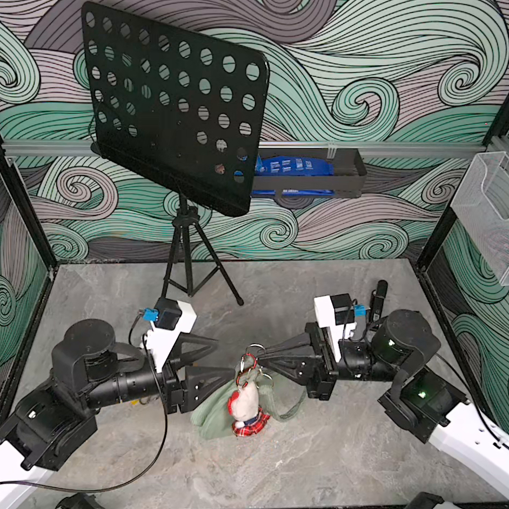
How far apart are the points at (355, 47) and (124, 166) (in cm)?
54.2
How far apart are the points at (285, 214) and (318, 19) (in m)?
0.49
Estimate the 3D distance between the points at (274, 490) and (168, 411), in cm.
42.7
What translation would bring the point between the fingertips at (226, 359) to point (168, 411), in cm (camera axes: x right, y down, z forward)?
-7.6, 5.9, -5.6
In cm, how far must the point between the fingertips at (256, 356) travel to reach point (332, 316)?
13.2
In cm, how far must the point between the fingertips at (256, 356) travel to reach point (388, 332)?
18.1
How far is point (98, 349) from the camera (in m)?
0.44
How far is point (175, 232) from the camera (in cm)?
93.0
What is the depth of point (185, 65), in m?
0.62
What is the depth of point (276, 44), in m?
0.81
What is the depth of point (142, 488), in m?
0.82
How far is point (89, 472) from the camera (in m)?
0.83
